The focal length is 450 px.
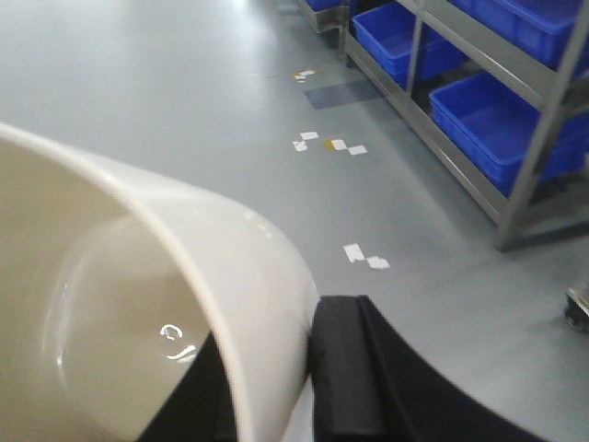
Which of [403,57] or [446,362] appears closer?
[446,362]

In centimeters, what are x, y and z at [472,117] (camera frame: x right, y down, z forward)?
(60.7, -29.1, 152.7)

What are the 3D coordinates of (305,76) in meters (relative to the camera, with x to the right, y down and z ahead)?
(0.065, -0.605, 2.161)

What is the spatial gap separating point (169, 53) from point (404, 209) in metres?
1.619

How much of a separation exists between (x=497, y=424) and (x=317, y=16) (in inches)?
86.81

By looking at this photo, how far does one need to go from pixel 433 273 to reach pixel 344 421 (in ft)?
4.432

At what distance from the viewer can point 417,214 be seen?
1.555m

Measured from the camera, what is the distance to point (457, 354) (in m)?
1.157

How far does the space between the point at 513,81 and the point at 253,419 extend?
124.6 centimetres

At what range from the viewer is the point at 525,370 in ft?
3.673

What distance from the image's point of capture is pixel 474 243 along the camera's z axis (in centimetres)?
144.3

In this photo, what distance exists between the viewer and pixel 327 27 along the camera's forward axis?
213.6cm

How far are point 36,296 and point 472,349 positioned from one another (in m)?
1.190

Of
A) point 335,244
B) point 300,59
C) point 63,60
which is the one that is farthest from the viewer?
point 63,60

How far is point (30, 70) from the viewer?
96.49 inches

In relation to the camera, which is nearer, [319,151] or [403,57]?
[403,57]

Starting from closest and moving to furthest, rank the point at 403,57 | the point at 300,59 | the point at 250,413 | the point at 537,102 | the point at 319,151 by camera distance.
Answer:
the point at 250,413 → the point at 537,102 → the point at 403,57 → the point at 319,151 → the point at 300,59

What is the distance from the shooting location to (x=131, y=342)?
7.10 inches

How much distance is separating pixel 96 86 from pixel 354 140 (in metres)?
1.372

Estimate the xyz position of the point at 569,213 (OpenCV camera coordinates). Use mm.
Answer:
(932, 31, 1530)

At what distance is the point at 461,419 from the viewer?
2.72 inches

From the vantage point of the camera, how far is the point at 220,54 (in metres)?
2.372

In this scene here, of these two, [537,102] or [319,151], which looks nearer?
[537,102]
